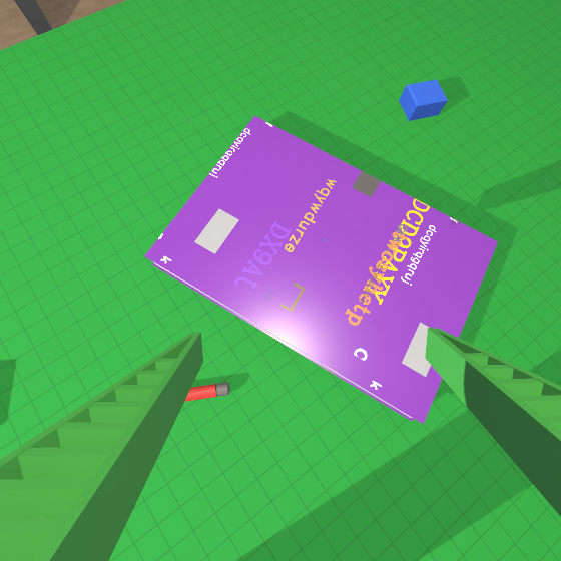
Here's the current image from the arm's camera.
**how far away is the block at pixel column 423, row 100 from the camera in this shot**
28.3 centimeters.

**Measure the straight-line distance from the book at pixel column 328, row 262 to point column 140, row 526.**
20.0 centimeters.

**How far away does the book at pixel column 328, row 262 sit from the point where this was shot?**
23.5 centimeters.

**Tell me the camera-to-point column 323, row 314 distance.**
22.4 centimeters.

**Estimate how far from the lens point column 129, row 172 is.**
26.9 centimeters.

